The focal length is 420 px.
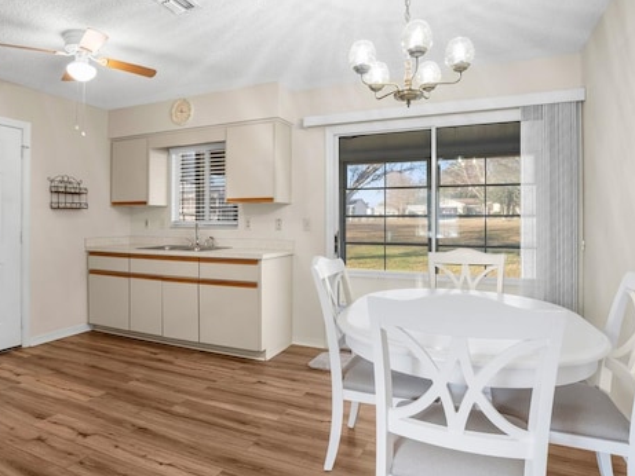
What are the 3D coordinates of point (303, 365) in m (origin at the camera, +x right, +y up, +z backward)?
(-0.12, -1.04, -3.49)

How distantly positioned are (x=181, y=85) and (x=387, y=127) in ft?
6.42

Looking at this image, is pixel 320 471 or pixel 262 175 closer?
pixel 320 471

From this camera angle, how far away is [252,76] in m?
3.57

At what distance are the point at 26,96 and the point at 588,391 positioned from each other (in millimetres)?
4693

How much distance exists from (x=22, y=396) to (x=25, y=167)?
2123 mm

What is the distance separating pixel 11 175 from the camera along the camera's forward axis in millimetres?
3598

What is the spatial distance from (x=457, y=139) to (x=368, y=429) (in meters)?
2.37

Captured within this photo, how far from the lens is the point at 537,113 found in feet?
10.5

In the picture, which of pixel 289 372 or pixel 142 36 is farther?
pixel 289 372

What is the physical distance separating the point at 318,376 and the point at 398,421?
6.51ft

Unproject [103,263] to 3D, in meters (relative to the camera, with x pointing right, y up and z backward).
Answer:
(-2.23, -0.26, -4.23)

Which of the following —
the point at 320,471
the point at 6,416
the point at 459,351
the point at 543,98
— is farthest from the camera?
the point at 543,98

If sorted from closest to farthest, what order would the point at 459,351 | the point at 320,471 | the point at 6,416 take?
1. the point at 459,351
2. the point at 320,471
3. the point at 6,416

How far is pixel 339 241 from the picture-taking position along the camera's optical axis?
154 inches

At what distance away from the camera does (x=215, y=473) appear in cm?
197

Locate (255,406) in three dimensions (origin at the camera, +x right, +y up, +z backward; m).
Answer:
(-0.40, -1.07, -2.70)

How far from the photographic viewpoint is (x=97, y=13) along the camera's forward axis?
2.42 metres

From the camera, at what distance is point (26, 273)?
3.73m

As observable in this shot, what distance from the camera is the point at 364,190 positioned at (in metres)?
3.89

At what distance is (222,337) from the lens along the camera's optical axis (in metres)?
3.65

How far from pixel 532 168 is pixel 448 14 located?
4.39ft

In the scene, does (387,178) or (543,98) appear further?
(387,178)
